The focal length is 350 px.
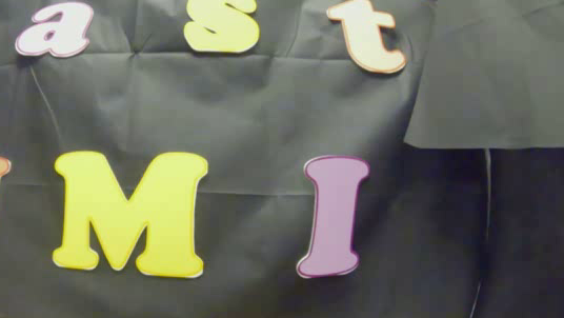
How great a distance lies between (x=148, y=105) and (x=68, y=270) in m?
0.481

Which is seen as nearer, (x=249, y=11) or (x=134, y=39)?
(x=134, y=39)

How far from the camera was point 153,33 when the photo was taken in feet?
2.764

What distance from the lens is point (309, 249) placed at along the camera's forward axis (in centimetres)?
74.1

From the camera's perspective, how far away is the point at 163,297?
63.5 cm

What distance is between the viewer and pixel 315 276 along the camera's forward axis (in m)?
0.737

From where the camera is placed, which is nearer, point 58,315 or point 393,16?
point 58,315

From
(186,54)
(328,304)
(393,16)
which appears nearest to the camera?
(328,304)

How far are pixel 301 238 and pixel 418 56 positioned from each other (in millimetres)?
758

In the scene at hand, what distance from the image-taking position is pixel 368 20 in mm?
1026

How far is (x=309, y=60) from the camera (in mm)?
924

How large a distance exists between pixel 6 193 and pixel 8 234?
11.7cm

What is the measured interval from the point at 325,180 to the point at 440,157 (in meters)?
0.376

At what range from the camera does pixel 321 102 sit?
0.879m

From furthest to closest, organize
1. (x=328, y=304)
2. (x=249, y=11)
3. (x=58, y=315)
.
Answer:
(x=249, y=11) > (x=328, y=304) > (x=58, y=315)

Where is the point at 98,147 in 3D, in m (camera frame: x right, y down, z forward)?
(-0.415, -0.039, 0.695)

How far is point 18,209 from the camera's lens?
593 millimetres

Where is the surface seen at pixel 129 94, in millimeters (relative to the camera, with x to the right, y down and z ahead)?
(-360, -192, 762)

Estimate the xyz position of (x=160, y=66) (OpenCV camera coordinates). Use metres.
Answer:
(-0.294, -0.279, 0.811)

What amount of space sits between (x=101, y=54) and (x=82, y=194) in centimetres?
44.8

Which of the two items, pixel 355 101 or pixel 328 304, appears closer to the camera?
pixel 328 304

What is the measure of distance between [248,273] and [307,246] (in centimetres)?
14.9

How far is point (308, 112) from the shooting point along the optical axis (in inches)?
33.87
